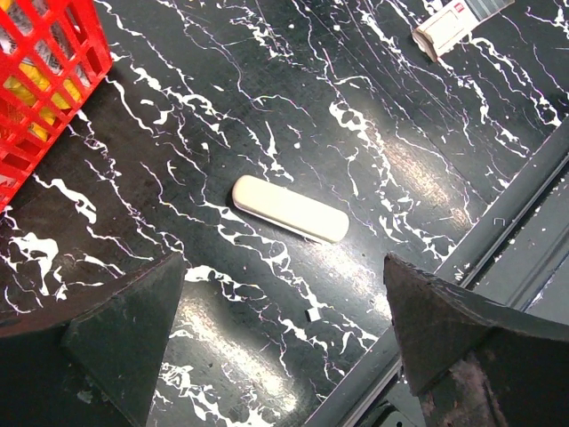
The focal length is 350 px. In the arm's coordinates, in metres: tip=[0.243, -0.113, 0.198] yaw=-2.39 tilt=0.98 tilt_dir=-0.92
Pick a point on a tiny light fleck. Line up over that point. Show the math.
Tiny light fleck: pixel (313, 313)
Spot straight below the gripper: (252, 257)
Offset right in the image ≈ 0.061 m
Offset up in the image ≈ -0.054 m
Image right, in the arm's axes = (cos(yaw), sin(yaw)) = (cos(-2.39), sin(-2.39)) = (-0.731, -0.683)
Image up, in the arm's axes = (-sin(yaw), cos(yaw)) = (0.683, -0.731)
Move = offset right * image right + offset up * image up = 0.061 * (-0.731, -0.683) + (-0.054) * (0.683, -0.731) = (-0.081, -0.002) m
Target = tip + move = (0.243, -0.113) + (-0.081, -0.002) = (0.162, -0.115) m
Distance to move = sqrt((-0.081)^2 + (-0.002)^2) = 0.081 m
Lined up before moving (within 0.02 m)? 0.081 >= 0.02, so no
